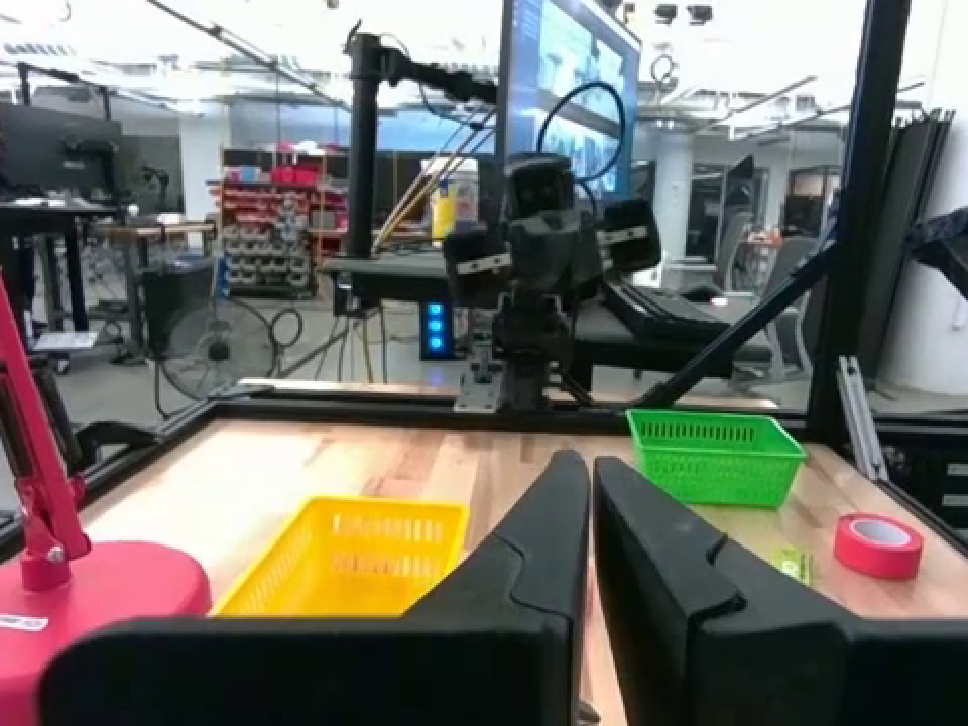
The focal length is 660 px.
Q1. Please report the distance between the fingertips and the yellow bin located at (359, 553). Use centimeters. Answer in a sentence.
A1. The Euclidean distance from the gripper fingertips to the yellow bin located at (359, 553) is 38.0 cm.

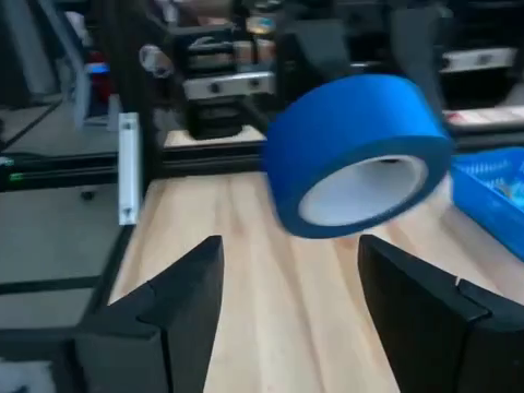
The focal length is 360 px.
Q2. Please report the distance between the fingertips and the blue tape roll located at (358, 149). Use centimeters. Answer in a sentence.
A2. The Euclidean distance from the gripper fingertips to the blue tape roll located at (358, 149) is 3.7 cm.

